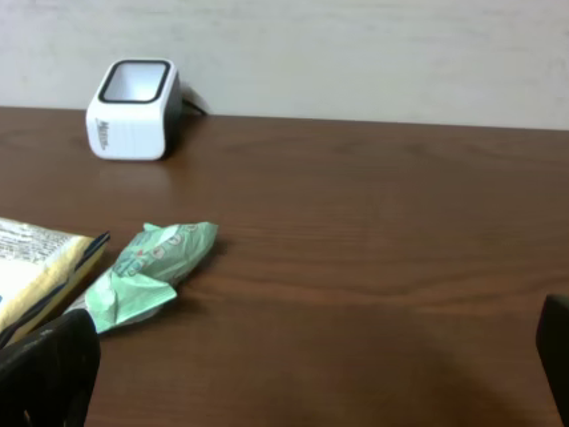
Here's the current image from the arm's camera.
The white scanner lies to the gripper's left.
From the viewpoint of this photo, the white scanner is 46.4 cm away.
